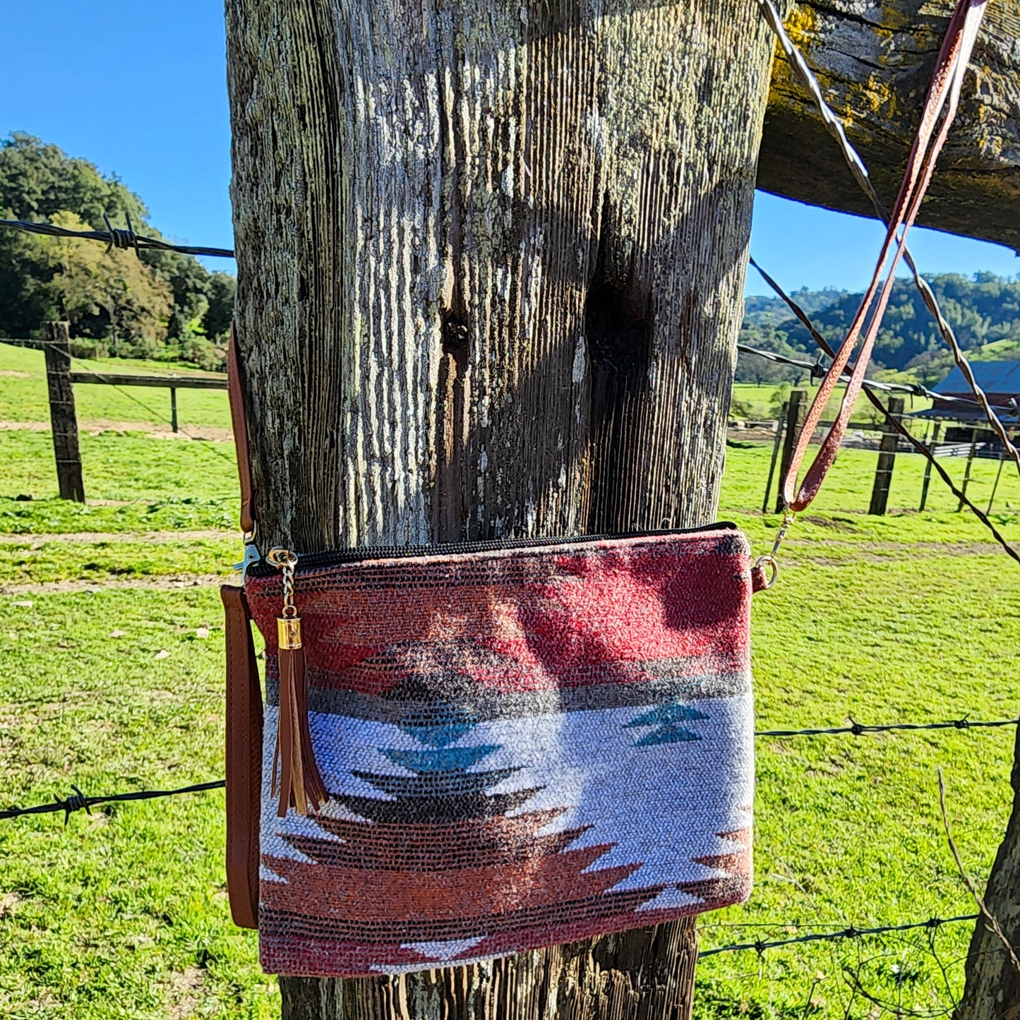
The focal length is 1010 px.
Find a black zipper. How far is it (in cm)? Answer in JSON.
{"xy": [460, 549], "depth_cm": 50.8}
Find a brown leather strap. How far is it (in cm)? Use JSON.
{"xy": [241, 759], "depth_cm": 54.1}
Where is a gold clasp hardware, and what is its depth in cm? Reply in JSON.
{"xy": [774, 554], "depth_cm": 56.6}
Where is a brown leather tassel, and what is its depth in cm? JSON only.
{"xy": [294, 729], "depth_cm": 49.3}
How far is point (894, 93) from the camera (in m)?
0.581
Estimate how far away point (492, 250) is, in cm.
49.6
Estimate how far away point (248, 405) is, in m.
0.545
